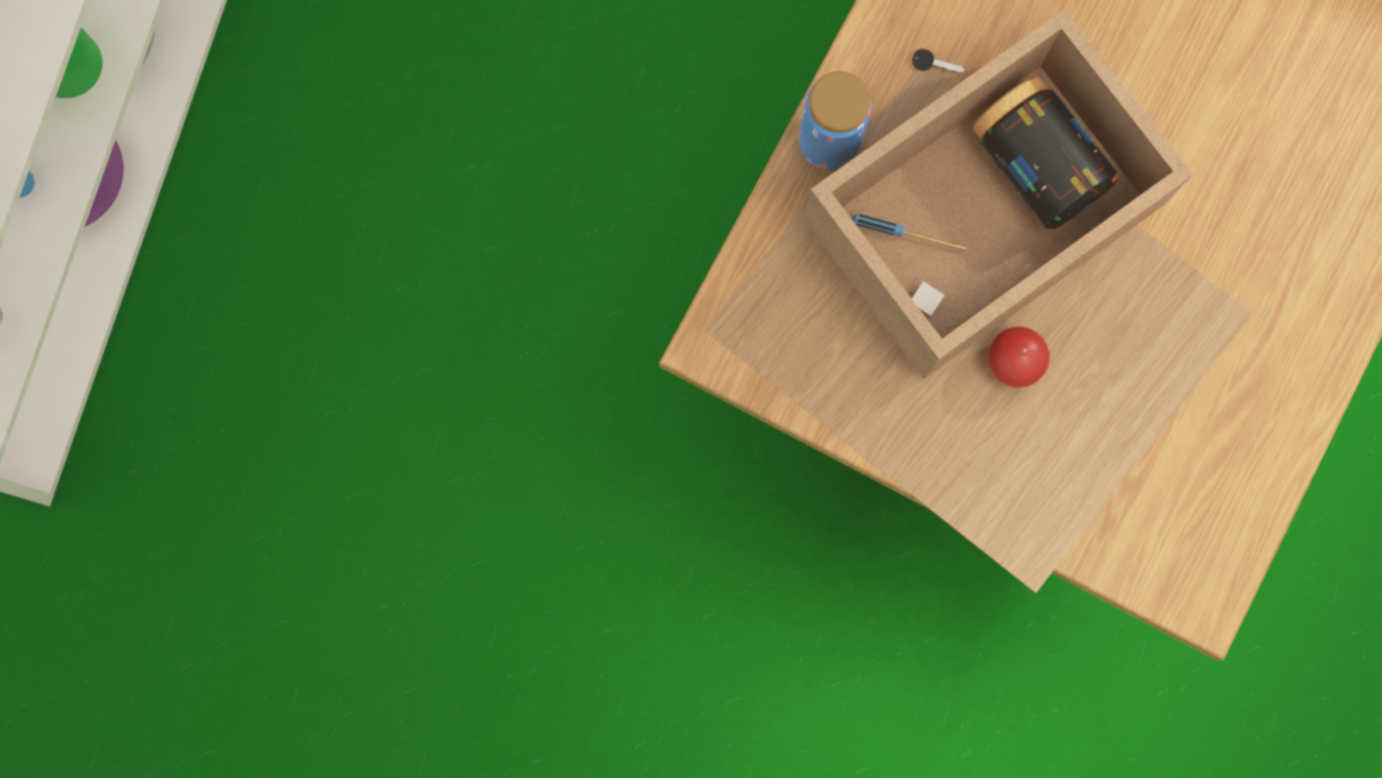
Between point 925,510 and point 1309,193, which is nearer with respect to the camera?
point 1309,193

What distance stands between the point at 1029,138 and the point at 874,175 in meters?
0.152

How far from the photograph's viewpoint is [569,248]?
280.7 centimetres

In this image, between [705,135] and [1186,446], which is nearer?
[1186,446]

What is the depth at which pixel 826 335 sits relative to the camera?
1.985 meters

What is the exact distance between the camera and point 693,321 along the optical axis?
6.521 ft

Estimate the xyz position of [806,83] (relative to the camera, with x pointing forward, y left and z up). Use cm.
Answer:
(284.4, -16.4, 43.3)

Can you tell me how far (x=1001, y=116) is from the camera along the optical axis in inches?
76.27

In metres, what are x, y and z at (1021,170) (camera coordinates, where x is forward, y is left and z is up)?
(1.937, -0.319, 0.211)

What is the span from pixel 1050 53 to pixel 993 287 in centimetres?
23.6

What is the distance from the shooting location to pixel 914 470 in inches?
77.32

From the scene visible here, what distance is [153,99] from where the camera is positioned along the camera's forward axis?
111.11 inches

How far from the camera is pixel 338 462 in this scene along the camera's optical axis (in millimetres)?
2761

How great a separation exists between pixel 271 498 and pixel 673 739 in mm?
641

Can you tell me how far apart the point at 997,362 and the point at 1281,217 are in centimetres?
33.6

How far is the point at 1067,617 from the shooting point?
272.9 cm
